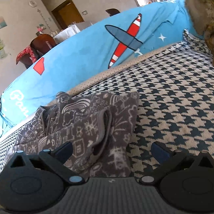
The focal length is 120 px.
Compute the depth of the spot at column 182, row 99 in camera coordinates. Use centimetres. about 16.9 centimetres
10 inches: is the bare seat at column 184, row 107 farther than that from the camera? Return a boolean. false
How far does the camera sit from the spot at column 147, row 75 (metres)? about 0.261 metres
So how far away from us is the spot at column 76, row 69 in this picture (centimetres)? about 37.0 centimetres
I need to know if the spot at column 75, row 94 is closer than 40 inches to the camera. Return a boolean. true
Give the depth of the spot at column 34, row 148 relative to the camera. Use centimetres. about 24.4 centimetres
